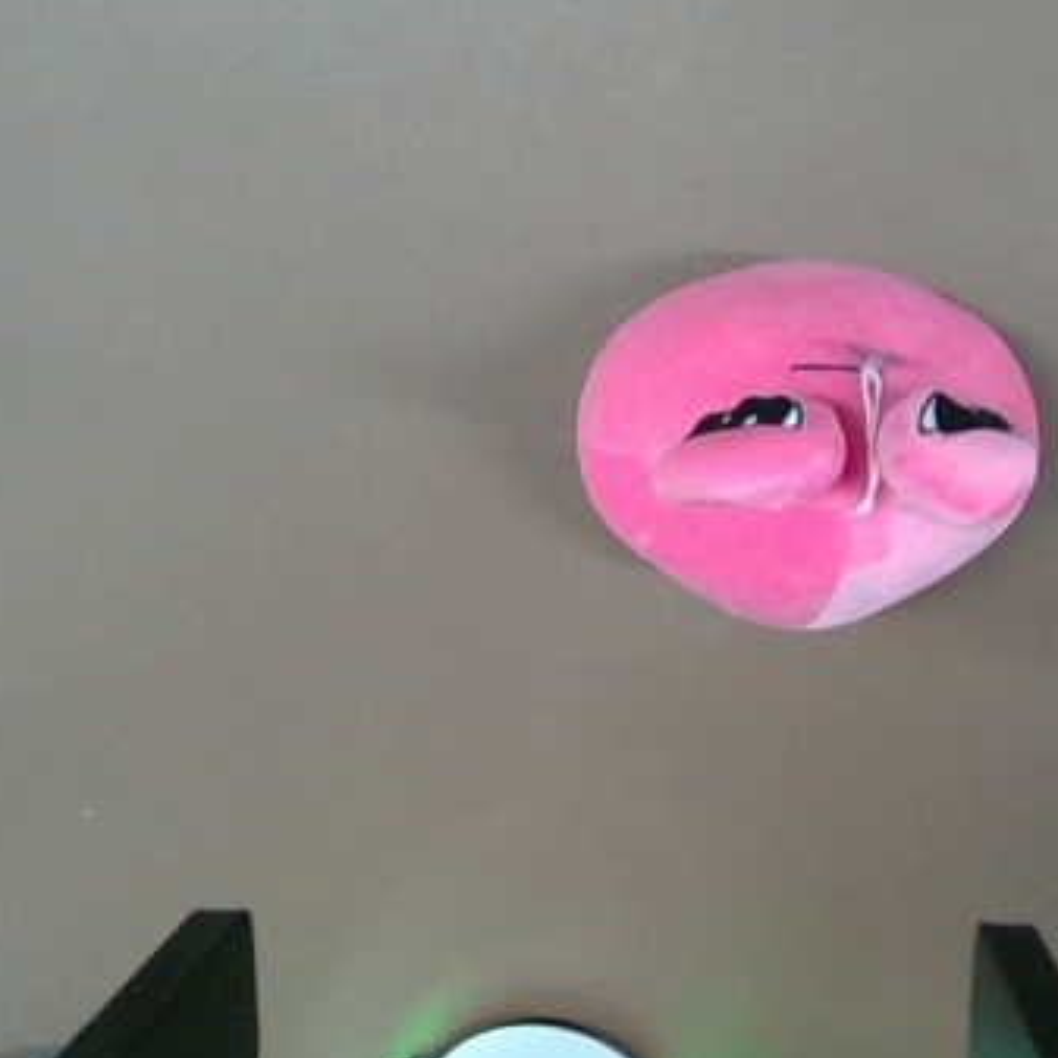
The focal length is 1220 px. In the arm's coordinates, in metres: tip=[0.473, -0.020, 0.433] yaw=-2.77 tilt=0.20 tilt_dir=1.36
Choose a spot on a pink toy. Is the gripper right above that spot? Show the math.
Pink toy: pixel (802, 431)
Spot straight below the gripper: (746, 511)
Offset right in the picture ≈ 0.021 m
Offset up in the picture ≈ 0.036 m
Picture right, in the arm's axes = (cos(yaw), sin(yaw)) = (cos(-2.77), sin(-2.77)) = (-0.932, -0.363)
Picture up, in the arm's axes = (-sin(yaw), cos(yaw)) = (0.363, -0.932)
Move = offset right × picture right + offset up × picture up = 0.021 × (-0.932, -0.363) + 0.036 × (0.363, -0.932) = (-0.007, -0.041) m
Target = tip + move = (0.473, -0.020) + (-0.007, -0.041) = (0.466, -0.061) m
Distance to move = √((-0.007)² + (-0.041)²) = 0.042 m
Lined up (within 0.02 m)? 0.042 ≥ 0.02, so no
